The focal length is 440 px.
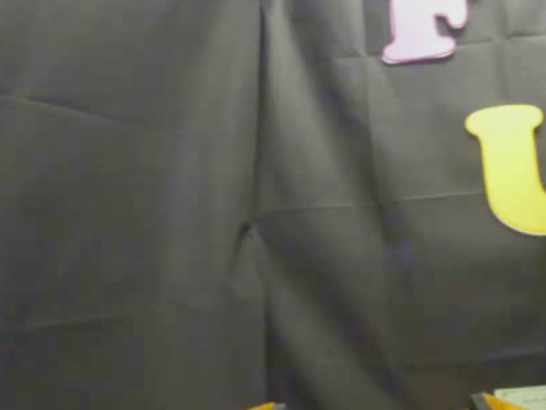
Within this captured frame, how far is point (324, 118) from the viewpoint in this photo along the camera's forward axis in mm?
1036

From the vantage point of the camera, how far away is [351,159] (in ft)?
3.274

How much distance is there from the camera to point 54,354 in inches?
23.68

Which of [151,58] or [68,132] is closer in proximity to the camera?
[68,132]

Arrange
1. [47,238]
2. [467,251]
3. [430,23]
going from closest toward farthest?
[47,238], [467,251], [430,23]

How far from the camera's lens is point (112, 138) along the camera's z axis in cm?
77.6

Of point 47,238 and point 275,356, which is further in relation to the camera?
point 275,356

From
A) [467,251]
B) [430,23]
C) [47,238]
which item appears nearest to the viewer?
[47,238]

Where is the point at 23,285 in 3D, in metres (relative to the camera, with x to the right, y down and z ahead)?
(-0.401, 0.140, 0.588)

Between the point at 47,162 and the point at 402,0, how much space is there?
0.965 metres

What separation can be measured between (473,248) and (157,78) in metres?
0.801

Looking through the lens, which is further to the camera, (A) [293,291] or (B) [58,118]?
(A) [293,291]

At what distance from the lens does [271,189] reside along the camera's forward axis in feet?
3.455

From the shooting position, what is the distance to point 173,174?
34.93 inches

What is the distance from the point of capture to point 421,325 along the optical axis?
2.910 ft

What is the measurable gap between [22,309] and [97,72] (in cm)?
49.5

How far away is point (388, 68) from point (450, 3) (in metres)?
0.275

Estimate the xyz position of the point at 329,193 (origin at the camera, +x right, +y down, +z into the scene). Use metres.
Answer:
(0.131, -0.030, 0.999)

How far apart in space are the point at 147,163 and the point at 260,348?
1.782ft

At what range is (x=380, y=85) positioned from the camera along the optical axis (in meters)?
0.992

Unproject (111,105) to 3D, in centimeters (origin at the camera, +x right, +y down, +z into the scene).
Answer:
(-32.2, -20.8, 77.7)

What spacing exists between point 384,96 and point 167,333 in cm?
77.4

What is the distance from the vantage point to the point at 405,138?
0.947 meters
